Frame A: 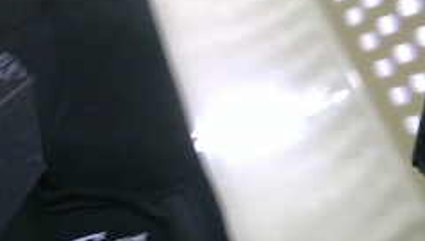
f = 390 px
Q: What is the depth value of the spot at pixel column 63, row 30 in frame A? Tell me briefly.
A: The camera is 15.7 centimeters from the spot at pixel column 63, row 30 in frame A.
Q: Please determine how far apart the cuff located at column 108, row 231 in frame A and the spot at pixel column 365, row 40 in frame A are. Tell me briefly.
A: Roughly 14.7 centimeters.
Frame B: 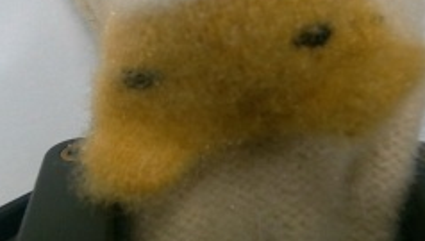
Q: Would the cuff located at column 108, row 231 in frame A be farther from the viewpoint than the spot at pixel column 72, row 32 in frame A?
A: no
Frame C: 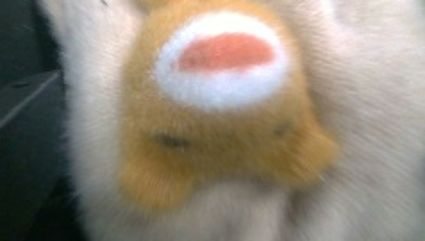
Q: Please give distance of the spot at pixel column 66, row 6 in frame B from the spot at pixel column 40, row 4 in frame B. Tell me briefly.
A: Approximately 0.9 centimeters.
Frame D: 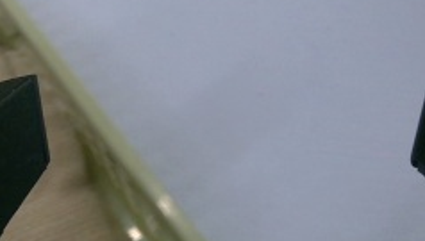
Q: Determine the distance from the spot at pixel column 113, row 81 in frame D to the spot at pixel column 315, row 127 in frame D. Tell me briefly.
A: They're about 12.8 centimeters apart.
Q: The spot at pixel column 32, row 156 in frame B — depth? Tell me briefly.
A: Estimated at 11.3 centimeters.
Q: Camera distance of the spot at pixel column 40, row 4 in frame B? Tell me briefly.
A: The camera is 12.5 centimeters from the spot at pixel column 40, row 4 in frame B.
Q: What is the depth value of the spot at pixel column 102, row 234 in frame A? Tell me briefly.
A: About 13.2 centimeters.
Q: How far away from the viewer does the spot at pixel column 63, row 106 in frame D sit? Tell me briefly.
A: 19.0 centimeters from the camera.
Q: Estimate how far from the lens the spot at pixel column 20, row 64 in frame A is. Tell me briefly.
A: That's 15.3 centimeters.
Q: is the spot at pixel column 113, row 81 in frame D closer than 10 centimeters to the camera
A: no
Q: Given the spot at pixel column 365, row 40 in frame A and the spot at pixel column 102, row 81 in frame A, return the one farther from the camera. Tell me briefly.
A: The farther one is the spot at pixel column 365, row 40 in frame A.
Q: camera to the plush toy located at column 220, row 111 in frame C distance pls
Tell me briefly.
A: Looks like 7.7 centimeters.
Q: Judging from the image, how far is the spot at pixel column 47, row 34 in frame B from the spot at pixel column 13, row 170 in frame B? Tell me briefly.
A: I'd say 4.4 centimeters.
